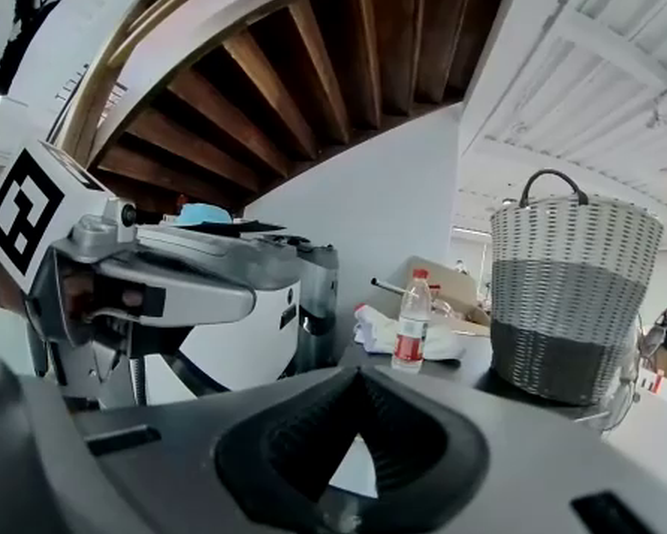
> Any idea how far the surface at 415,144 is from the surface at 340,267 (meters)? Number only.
1.19
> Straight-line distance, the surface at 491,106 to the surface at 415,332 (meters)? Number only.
1.92
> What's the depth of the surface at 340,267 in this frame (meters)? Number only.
1.81
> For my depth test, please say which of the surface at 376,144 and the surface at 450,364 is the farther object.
surface at 376,144
